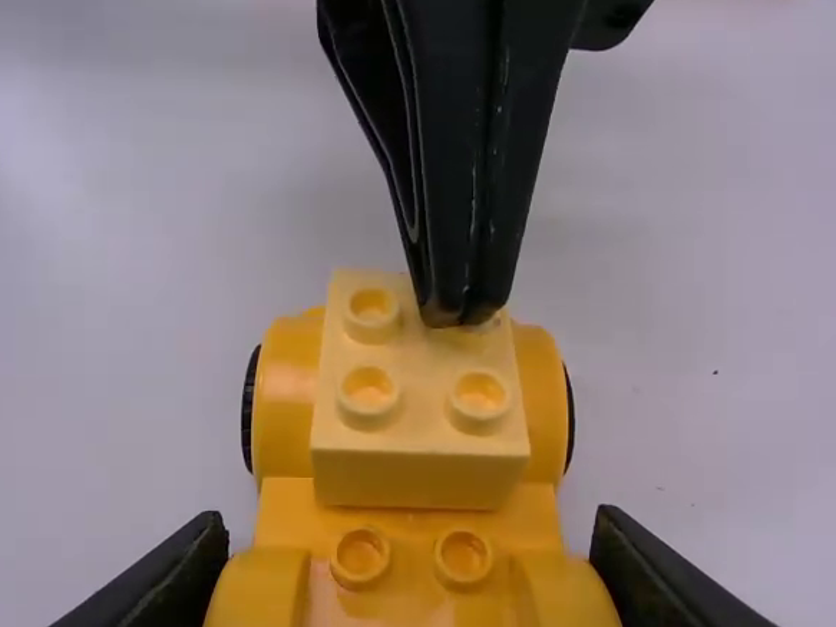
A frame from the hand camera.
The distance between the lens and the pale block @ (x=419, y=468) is 9 cm.
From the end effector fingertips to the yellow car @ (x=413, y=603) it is 1 cm.
